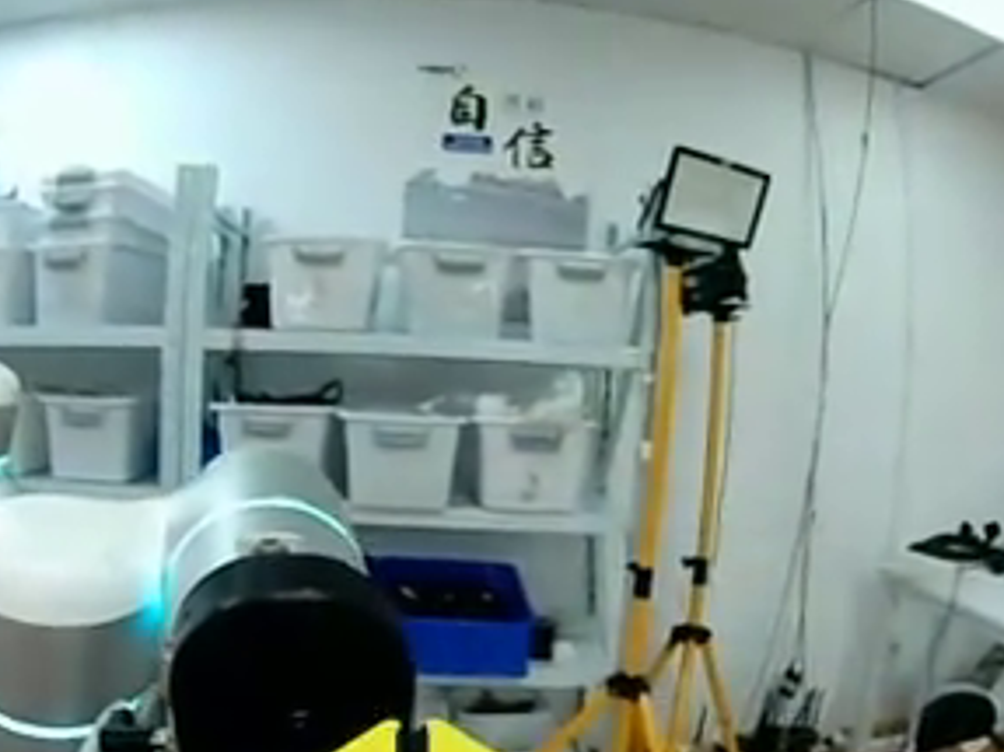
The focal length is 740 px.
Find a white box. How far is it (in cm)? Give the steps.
Location: (397, 449)
Edges: (349, 459), (454, 463)
Span in pixels = √((454 − 349)² + (463 − 459)²) = 105 px
Physical span ≈ 24.7 cm
Distance = focal length × physical span / span in pixels = 740 × 24.7 / 105 = 174.1 cm
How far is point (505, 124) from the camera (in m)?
2.24
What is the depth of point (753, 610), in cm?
238.8
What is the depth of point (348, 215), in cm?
226.8
